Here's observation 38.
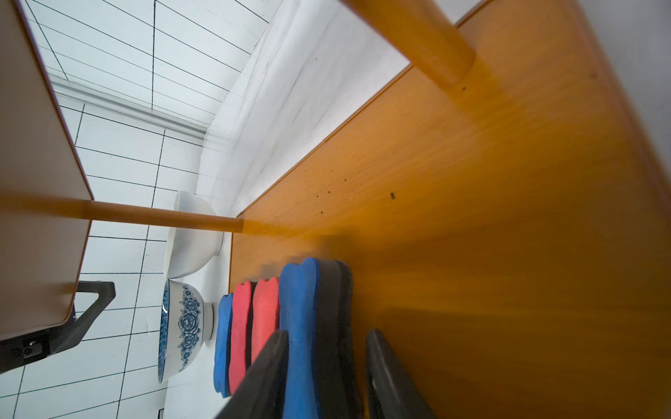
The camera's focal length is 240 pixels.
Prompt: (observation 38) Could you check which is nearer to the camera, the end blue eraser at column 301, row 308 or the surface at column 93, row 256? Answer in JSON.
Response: {"answer": "end blue eraser at column 301, row 308"}

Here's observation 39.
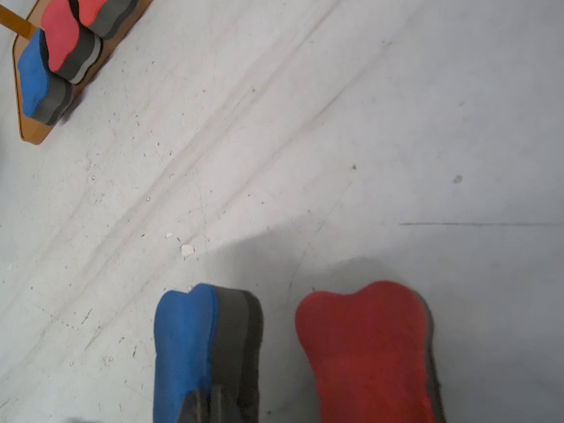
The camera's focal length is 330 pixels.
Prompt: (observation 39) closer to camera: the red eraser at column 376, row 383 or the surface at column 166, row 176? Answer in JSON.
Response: {"answer": "red eraser at column 376, row 383"}

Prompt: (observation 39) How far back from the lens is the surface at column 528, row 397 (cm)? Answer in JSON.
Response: {"answer_cm": 10.5}

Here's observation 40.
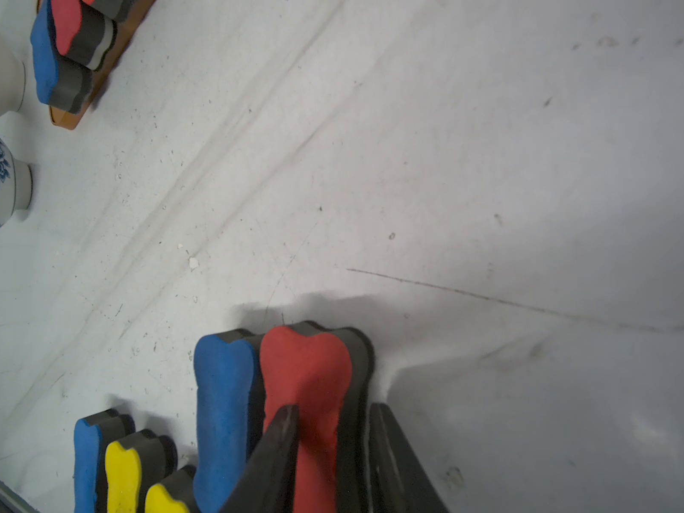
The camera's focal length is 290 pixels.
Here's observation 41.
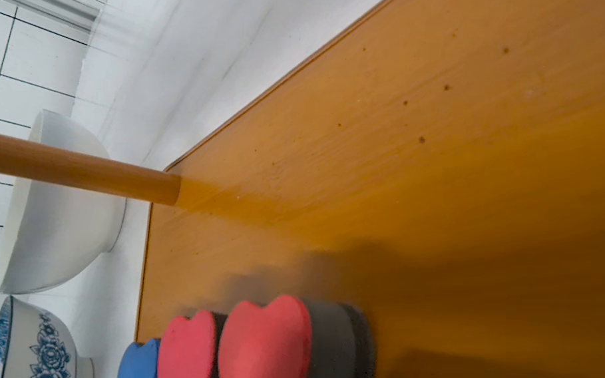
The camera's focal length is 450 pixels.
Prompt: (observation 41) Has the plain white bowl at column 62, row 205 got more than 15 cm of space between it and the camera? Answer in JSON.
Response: {"answer": true}

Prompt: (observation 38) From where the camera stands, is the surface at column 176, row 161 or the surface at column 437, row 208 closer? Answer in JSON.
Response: {"answer": "surface at column 437, row 208"}

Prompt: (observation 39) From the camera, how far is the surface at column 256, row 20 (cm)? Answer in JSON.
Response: {"answer_cm": 16.9}

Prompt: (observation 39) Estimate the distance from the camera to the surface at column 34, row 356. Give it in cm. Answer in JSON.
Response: {"answer_cm": 20.3}

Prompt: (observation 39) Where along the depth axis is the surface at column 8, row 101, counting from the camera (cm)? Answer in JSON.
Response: {"answer_cm": 30.1}

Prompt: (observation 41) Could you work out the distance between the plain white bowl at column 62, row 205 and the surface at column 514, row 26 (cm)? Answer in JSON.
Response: {"answer_cm": 27.0}

